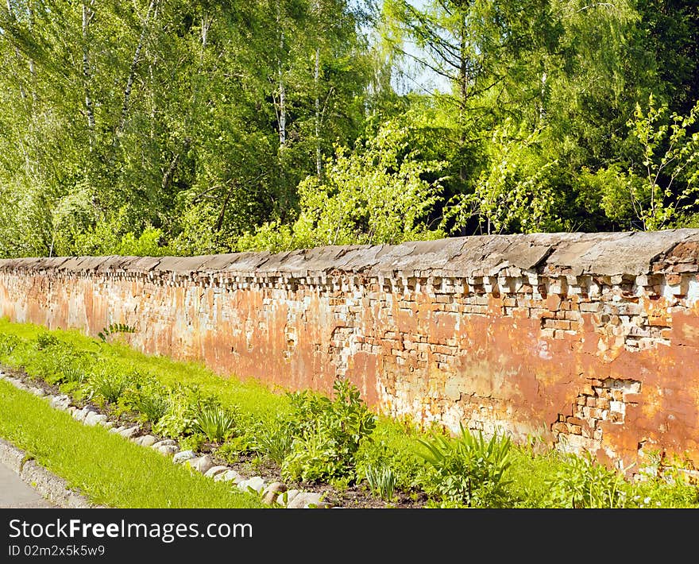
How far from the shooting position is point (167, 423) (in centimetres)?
733

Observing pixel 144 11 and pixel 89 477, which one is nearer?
pixel 89 477

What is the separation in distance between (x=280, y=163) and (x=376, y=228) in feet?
35.1

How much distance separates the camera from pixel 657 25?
965 inches

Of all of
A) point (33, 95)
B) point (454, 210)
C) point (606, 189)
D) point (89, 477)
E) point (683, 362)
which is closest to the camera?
point (683, 362)

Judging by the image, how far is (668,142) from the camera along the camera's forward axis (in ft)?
72.0

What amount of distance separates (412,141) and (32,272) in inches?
418

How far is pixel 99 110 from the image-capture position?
71.6 feet

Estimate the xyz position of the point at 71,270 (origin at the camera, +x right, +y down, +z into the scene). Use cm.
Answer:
(-617, -26, 1597)

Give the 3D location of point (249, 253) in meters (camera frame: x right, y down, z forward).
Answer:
(-1.41, -0.40, 10.16)

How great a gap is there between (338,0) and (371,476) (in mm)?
20576

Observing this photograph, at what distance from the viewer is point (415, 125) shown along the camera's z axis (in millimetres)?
19375

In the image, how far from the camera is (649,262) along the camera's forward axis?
4953mm

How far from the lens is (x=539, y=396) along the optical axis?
5758 mm

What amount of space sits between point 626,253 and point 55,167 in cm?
2005

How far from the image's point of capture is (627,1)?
69.2 ft

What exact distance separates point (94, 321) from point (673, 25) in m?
21.0

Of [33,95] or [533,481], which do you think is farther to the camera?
[33,95]

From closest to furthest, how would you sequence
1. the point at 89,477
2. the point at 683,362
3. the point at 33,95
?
1. the point at 683,362
2. the point at 89,477
3. the point at 33,95

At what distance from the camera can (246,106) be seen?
22.5 metres

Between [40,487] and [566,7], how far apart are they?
2078cm

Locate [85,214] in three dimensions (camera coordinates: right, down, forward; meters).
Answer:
(-7.49, -1.90, 20.42)

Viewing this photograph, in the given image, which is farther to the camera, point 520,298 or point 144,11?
point 144,11
